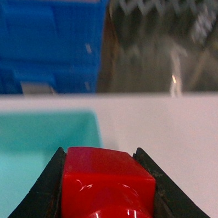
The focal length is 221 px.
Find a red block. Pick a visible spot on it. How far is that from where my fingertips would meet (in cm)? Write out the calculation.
Where the fingertips would meet: pixel (97, 156), depth: about 10.1 cm
Red block: pixel (105, 188), depth: about 7.1 cm
Ahead = object depth - fingertip depth = 7.1 - 10.1 = -3.0 cm
Right of the fingertips: about 0.0 cm
Down from the fingertips: about 0.4 cm
Straight-line distance = sqrt(ahead^2 + right^2 + down^2) = sqrt((-3.0)^2 + 0.0^2 + 0.4^2) = 3.0 cm
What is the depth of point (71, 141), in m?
0.376
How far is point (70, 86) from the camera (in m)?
0.572
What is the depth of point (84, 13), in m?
0.452
